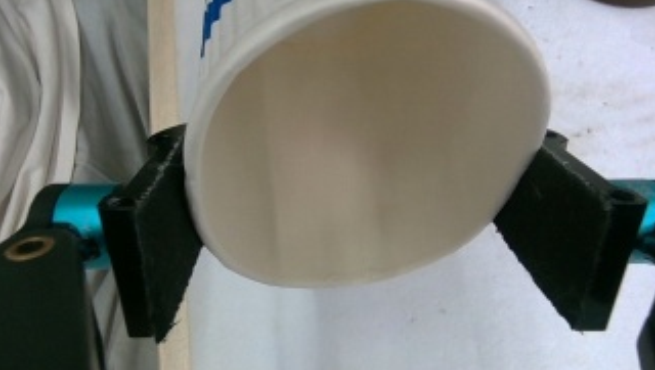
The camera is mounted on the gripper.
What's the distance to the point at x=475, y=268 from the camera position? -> 20.5 centimeters
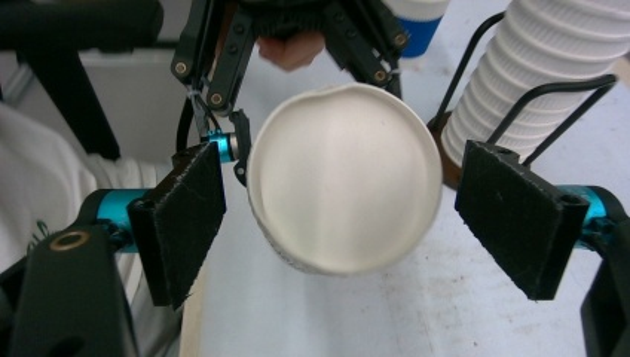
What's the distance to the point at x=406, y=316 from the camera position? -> 24.2 centimeters
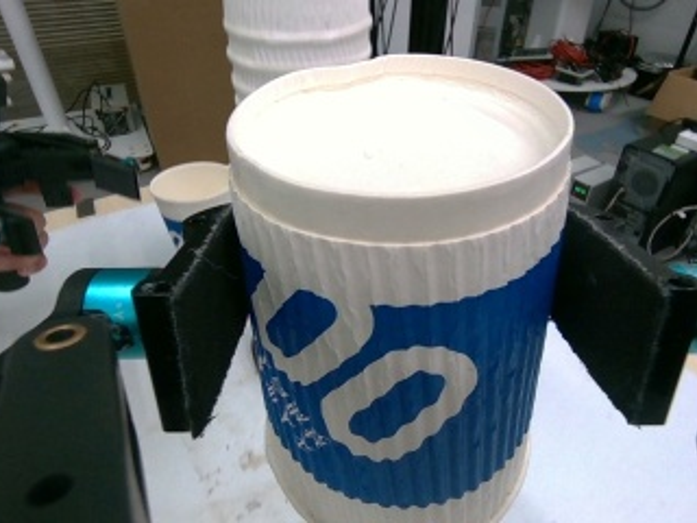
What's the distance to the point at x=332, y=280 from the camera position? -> 7.0 centimeters
